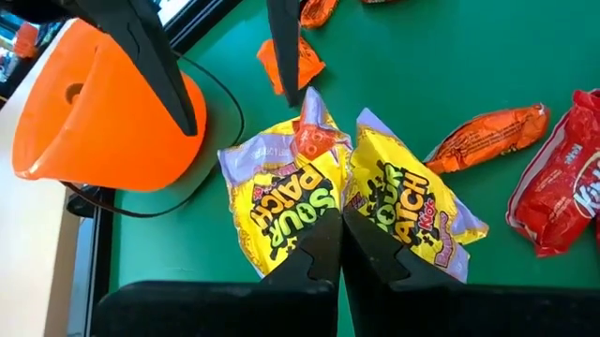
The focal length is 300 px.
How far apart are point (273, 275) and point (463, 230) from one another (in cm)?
10.3

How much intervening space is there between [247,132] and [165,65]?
0.605 ft

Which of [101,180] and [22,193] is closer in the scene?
[101,180]

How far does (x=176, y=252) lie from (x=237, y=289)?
1.068 ft

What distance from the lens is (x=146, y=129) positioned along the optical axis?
0.284 metres

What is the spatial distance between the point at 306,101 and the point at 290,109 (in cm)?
16.6

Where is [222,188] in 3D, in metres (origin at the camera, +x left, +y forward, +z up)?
(0.083, 0.314, -0.017)

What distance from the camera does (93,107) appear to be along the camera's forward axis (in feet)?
0.786

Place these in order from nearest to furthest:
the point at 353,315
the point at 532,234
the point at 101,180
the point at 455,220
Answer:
the point at 353,315 → the point at 455,220 → the point at 532,234 → the point at 101,180

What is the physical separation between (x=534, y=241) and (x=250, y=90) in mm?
282

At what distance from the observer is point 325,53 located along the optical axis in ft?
0.943

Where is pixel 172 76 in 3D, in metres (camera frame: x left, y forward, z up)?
(0.058, 0.135, 0.043)

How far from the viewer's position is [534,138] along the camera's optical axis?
16.8cm

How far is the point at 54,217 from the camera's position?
1.584 ft

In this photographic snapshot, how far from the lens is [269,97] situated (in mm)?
314

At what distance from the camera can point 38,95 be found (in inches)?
13.25

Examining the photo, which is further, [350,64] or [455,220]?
[350,64]

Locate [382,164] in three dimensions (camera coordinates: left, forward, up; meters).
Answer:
(-0.034, 0.129, 0.003)

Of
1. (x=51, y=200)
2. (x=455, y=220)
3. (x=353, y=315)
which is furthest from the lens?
(x=51, y=200)

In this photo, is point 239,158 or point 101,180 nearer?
point 239,158

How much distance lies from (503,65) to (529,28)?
2.8cm

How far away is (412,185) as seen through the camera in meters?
0.125

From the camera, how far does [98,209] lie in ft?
1.389
